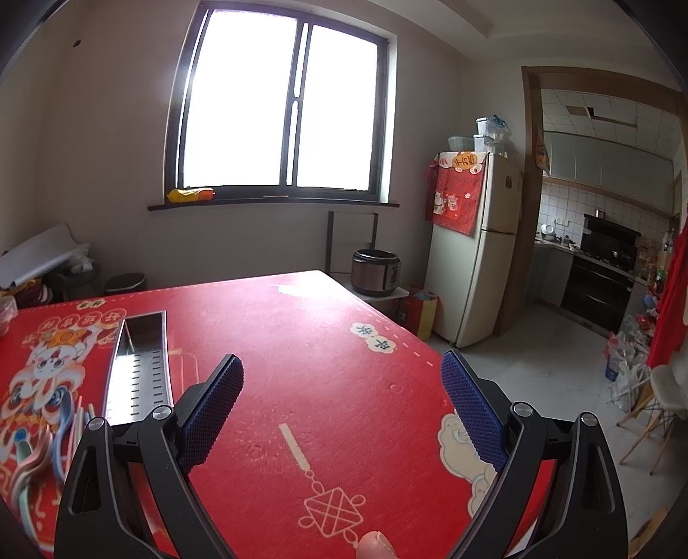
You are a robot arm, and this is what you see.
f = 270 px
Q: For this image, determine the depth of the point at (267, 304).
1: 214.1cm
2: 139.2cm
3: 90.6cm
4: 58.9cm
A: 4
Q: delta depth the point at (266, 79) vs the point at (258, 306)?
1: 33.3cm
2: 62.3cm
A: 2
Q: Which is closer to where the photo was taken from, the point at (553, 240) or the point at (409, 194)?
1: the point at (409, 194)
2: the point at (553, 240)
A: 1
Q: depth from camera for the point at (337, 208)
1: 159.2cm
2: 292.5cm
A: 1
Q: Guess how far the point at (196, 191) is from the lens.
1: 55.1cm
2: 26.4cm
3: 114.7cm
A: 3
